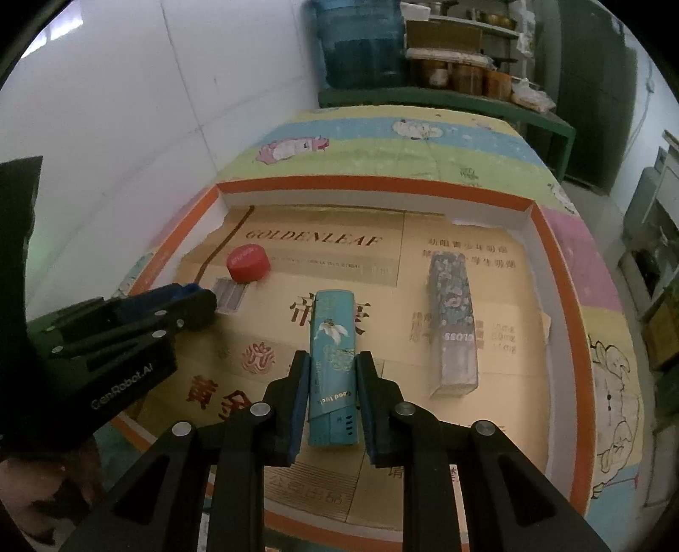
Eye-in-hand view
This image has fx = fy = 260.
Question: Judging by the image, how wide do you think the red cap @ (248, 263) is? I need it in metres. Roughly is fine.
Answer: About 0.03 m.

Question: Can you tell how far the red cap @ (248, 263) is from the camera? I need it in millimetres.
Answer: About 171 mm.

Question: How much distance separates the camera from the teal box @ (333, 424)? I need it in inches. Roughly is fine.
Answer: About 4 in.

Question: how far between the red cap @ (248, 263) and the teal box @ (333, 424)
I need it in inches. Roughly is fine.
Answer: About 5 in.

